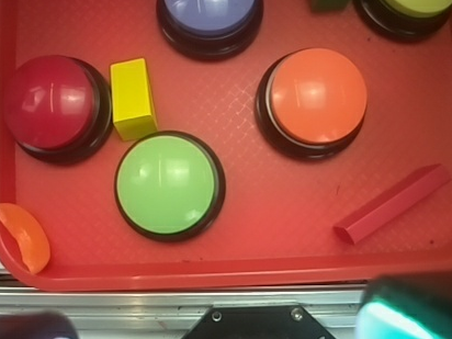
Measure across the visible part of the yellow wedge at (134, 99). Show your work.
Real size ≈ 3.1 cm
Edge pixels: (112, 104), (151, 97)
Size in pixels = √((151 - 112)² + (104 - 97)²) = 40 px
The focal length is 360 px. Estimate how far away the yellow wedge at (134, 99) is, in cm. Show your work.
Depth = focal length · real size / size in pixels = 360 · 3.1 / 40 = 27.9 cm
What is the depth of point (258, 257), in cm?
29.3
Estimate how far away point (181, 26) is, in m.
0.27
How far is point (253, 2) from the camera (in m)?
0.27
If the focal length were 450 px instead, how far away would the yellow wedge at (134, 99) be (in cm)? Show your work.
Depth = focal length · real size / size in pixels = 450 · 3.1 / 40 = 34.9 cm
